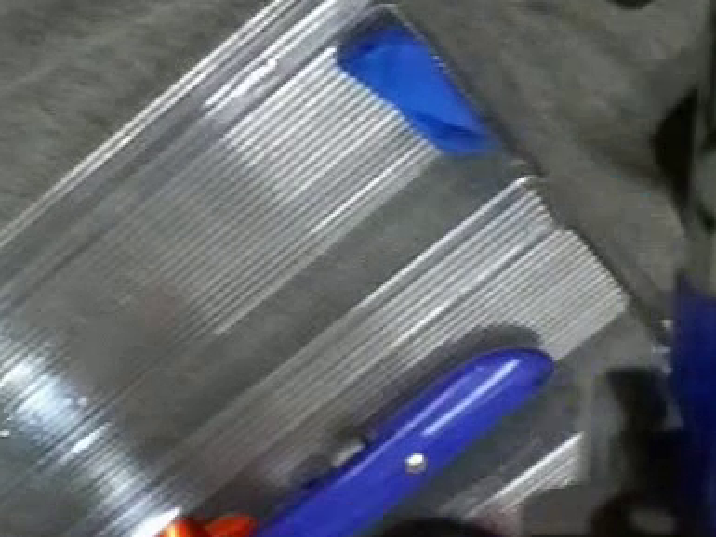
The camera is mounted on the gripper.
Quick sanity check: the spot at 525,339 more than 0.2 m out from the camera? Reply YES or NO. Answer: YES
